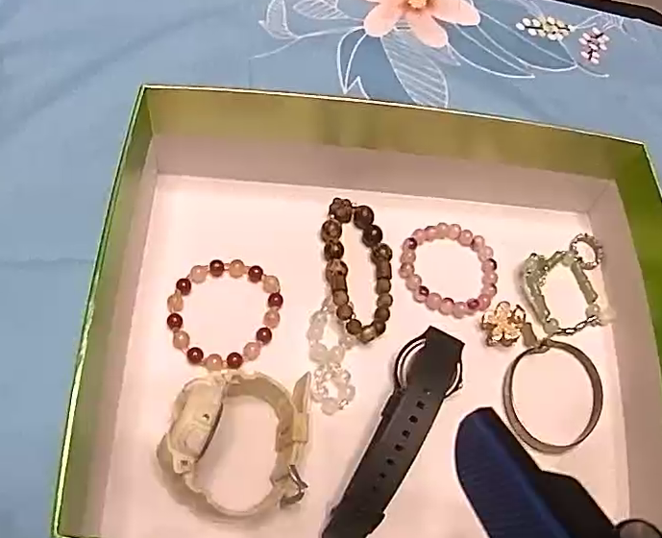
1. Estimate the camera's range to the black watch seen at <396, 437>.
25.0 centimetres
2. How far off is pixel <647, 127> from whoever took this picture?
42.0 centimetres
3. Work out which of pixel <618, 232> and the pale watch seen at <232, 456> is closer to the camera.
the pale watch seen at <232, 456>
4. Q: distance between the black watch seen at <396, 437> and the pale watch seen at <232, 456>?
7.4 centimetres
